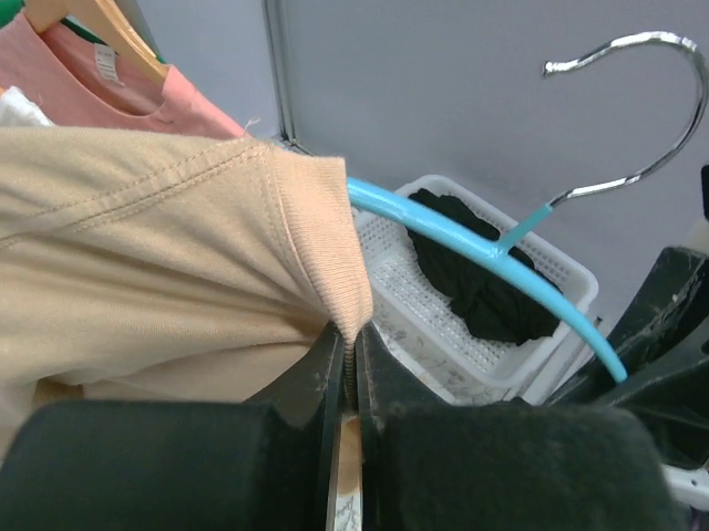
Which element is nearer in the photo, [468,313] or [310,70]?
[468,313]

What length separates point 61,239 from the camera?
0.120 metres

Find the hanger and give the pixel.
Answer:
(476, 249)

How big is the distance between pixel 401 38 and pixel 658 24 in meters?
0.350

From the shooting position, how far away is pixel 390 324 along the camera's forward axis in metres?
0.714

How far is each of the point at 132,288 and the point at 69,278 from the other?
0.060 feet

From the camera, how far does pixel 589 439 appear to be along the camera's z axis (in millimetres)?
33

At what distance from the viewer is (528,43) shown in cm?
54.6

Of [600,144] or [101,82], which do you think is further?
[600,144]

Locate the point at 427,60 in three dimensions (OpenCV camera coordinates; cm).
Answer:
(10.8, -32.7, 66.2)

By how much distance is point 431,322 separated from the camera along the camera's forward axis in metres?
0.714

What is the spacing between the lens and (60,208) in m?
0.113

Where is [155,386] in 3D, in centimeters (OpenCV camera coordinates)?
(-7.8, 4.5, 16.6)

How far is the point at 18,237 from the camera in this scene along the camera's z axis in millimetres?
121

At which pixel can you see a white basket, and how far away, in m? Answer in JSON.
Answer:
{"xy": [432, 309], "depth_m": 0.728}

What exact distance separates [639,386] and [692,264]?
0.246ft

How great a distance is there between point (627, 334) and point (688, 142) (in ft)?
1.341

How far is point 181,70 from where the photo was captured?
2.515 feet

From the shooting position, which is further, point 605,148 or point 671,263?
point 605,148
